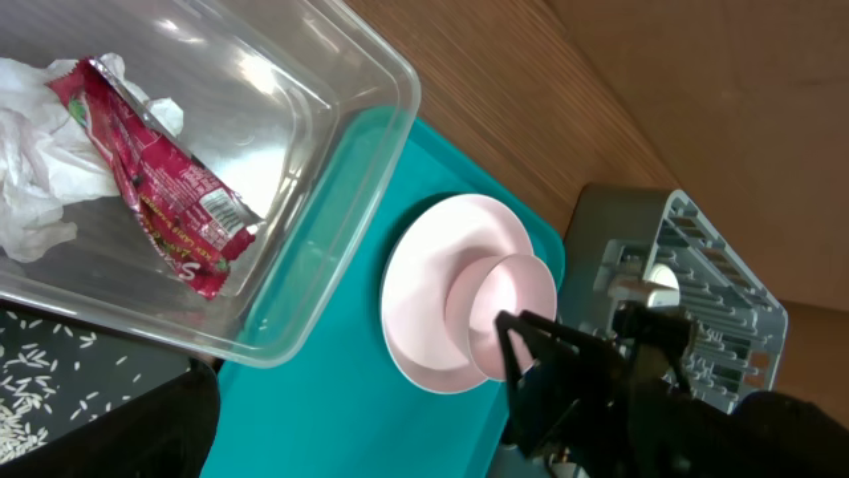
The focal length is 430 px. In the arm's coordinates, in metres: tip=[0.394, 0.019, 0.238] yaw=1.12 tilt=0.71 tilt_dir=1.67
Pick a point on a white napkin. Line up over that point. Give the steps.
White napkin: pixel (55, 170)
Spot straight below the gripper: (221, 262)
Gap right in the picture: about -0.078 m
Gap up in the picture: about 0.055 m
Picture right, in the arm's axes = (cos(yaw), sin(yaw)) = (cos(1.12), sin(1.12)) = (0.436, 0.900)
Picture up, in the arm's axes = (-sin(yaw), cos(yaw)) = (-0.900, 0.436)
Move = gap right * picture right + gap up * picture up = -0.078 * (0.436, 0.900) + 0.055 * (-0.900, 0.436) = (-0.084, -0.046) m
Target = tip + move = (0.394, 0.019) + (-0.084, -0.046) = (0.310, -0.027) m
Distance to move = sqrt((-0.084)^2 + (-0.046)^2) = 0.096 m
Lined up before moving (within 0.02 m)? 0.096 >= 0.02, so no
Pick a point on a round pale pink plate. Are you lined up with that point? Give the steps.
Round pale pink plate: pixel (470, 230)
Spot straight below the gripper: (221, 262)
Gap right in the picture: about 0.224 m
Gap up in the picture: about 0.010 m
Picture right, in the arm's axes = (cos(yaw), sin(yaw)) = (cos(1.12), sin(1.12)) = (0.436, 0.900)
Picture up, in the arm's axes = (-sin(yaw), cos(yaw)) = (-0.900, 0.436)
Move = gap right * picture right + gap up * picture up = 0.224 * (0.436, 0.900) + 0.010 * (-0.900, 0.436) = (0.089, 0.206) m
Target = tip + move = (0.394, 0.019) + (0.089, 0.206) = (0.483, 0.225) m
Distance to move = sqrt(0.089^2 + 0.206^2) = 0.224 m
Lined up (within 0.02 m)? 0.224 >= 0.02, so no
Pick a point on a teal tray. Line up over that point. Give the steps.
Teal tray: pixel (328, 417)
Spot straight below the gripper: (221, 262)
Gap right in the picture: about 0.080 m
Gap up in the picture: about -0.139 m
Picture right, in the arm's axes = (cos(yaw), sin(yaw)) = (cos(1.12), sin(1.12)) = (0.436, 0.900)
Picture up, in the arm's axes = (-sin(yaw), cos(yaw)) = (-0.900, 0.436)
Move = gap right * picture right + gap up * picture up = 0.080 * (0.436, 0.900) + (-0.139) * (-0.900, 0.436) = (0.160, 0.011) m
Target = tip + move = (0.394, 0.019) + (0.160, 0.011) = (0.554, 0.030) m
Distance to move = sqrt(0.160^2 + 0.011^2) = 0.160 m
Lined up before moving (within 0.02 m)? 0.160 >= 0.02, so no
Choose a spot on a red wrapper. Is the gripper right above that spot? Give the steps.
Red wrapper: pixel (183, 205)
Spot straight below the gripper: (221, 262)
Gap right in the picture: about -0.020 m
Gap up in the picture: about 0.037 m
Picture right, in the arm's axes = (cos(yaw), sin(yaw)) = (cos(1.12), sin(1.12)) = (0.436, 0.900)
Picture up, in the arm's axes = (-sin(yaw), cos(yaw)) = (-0.900, 0.436)
Move = gap right * picture right + gap up * picture up = -0.020 * (0.436, 0.900) + 0.037 * (-0.900, 0.436) = (-0.042, -0.002) m
Target = tip + move = (0.394, 0.019) + (-0.042, -0.002) = (0.352, 0.017) m
Distance to move = sqrt((-0.042)^2 + (-0.002)^2) = 0.042 m
Lined up (within 0.02 m)? 0.042 >= 0.02, so no
